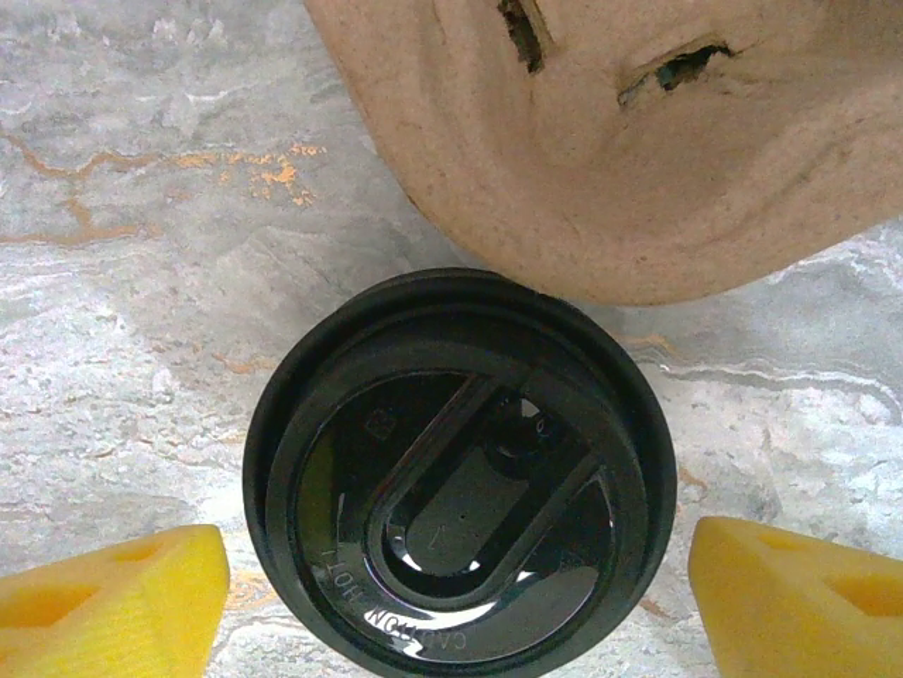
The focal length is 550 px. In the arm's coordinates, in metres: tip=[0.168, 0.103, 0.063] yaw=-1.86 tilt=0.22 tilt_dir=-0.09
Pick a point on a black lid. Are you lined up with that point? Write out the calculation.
Black lid: at (459, 473)
Spot straight below the gripper: (461, 517)
Offset right in the image ≈ 0.000 m
Offset up in the image ≈ 0.009 m
Image right, in the arm's axes = (cos(yaw), sin(yaw)) = (cos(-1.86), sin(-1.86)) = (-0.285, -0.958)
Image up, in the arm's axes = (-sin(yaw), cos(yaw)) = (0.958, -0.285)
Move = offset right * image right + offset up * image up = 0.000 * (-0.285, -0.958) + 0.009 * (0.958, -0.285) = (0.009, -0.003) m
New position = tip + move = (0.168, 0.103) + (0.009, -0.003) = (0.177, 0.100) m
Distance to move = sqrt(0.009^2 + (-0.003)^2) = 0.009 m
Lined up (within 0.02 m)? 0.009 < 0.02, so yes
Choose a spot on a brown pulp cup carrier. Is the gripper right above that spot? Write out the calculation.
Brown pulp cup carrier: at (620, 126)
Spot straight below the gripper: (461, 517)
Offset right in the image ≈ 0.031 m
Offset up in the image ≈ 0.072 m
Image right, in the arm's axes = (cos(yaw), sin(yaw)) = (cos(-1.86), sin(-1.86)) = (-0.285, -0.958)
Image up, in the arm's axes = (-sin(yaw), cos(yaw)) = (0.958, -0.285)
Move = offset right * image right + offset up * image up = 0.031 * (-0.285, -0.958) + 0.072 * (0.958, -0.285) = (0.060, -0.050) m
New position = tip + move = (0.168, 0.103) + (0.060, -0.050) = (0.228, 0.053) m
Distance to move = sqrt(0.060^2 + (-0.050)^2) = 0.078 m
Lined up (within 0.02 m)? 0.078 >= 0.02, so no
